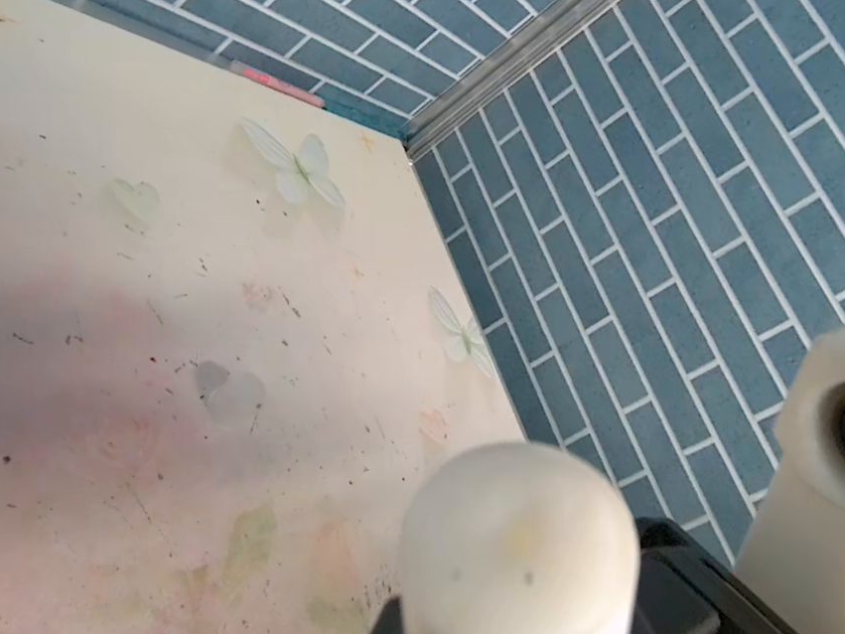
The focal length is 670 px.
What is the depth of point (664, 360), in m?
0.723
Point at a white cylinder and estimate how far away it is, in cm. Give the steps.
Location: (519, 556)
Opposite edges: (401, 610), (632, 610)
Apparent size = 632 - 401 = 231 px
Real size ~ 2.1 cm
Depth = focal length * real size / apparent size = 670 * 2.1 / 231 = 6.1 cm
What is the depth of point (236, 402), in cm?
43.2
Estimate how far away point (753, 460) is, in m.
0.673
